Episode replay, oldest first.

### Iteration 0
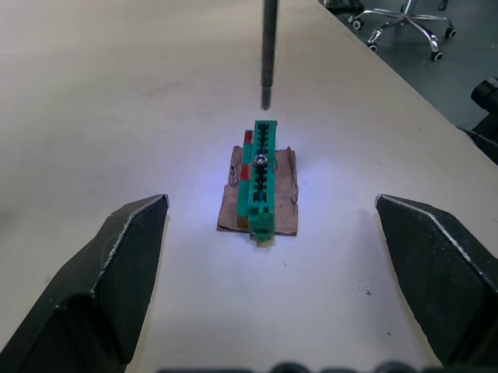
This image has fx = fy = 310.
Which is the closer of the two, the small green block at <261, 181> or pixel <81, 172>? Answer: small green block at <261, 181>
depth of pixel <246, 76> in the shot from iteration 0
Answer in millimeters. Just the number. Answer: 171

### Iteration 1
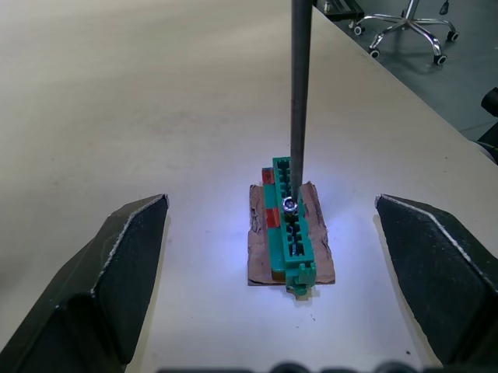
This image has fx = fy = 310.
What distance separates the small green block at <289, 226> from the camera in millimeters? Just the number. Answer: 99
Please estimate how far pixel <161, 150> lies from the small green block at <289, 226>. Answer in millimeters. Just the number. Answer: 78

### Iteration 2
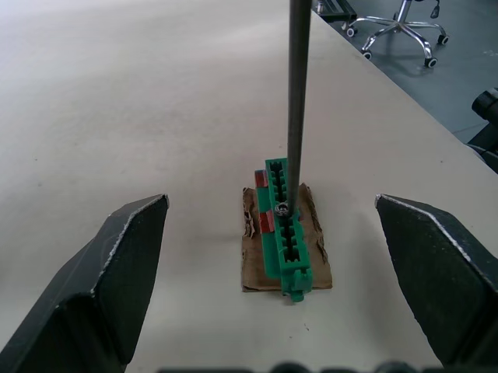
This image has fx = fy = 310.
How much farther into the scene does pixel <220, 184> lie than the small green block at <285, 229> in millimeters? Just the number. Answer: 28
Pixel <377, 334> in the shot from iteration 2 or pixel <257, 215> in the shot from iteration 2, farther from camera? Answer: pixel <257, 215> in the shot from iteration 2
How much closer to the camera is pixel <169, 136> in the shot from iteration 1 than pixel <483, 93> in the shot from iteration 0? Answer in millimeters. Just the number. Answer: 292
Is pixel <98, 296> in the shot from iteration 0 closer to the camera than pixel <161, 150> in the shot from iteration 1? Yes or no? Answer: Yes
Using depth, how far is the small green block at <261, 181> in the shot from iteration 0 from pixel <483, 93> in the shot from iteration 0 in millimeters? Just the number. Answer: 500
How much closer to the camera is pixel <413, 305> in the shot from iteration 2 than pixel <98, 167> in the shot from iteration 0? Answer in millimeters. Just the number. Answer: 49
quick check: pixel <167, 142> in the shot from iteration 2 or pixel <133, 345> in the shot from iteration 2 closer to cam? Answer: pixel <133, 345> in the shot from iteration 2
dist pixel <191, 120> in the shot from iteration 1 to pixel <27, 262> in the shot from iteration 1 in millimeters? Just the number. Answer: 94
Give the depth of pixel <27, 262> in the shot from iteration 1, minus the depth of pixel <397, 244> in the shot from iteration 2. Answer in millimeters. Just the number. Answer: 21
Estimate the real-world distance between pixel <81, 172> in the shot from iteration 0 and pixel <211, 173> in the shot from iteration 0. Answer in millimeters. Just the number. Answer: 55
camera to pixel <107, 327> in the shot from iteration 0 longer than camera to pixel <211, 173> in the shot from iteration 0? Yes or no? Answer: No
